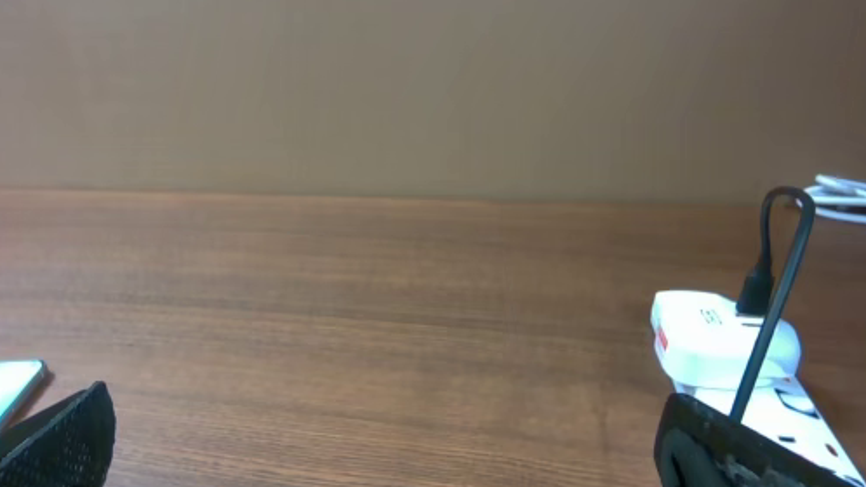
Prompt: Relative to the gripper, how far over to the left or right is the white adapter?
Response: 7.0 in to the right, more or less.

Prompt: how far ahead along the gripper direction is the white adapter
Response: 7.3 in.

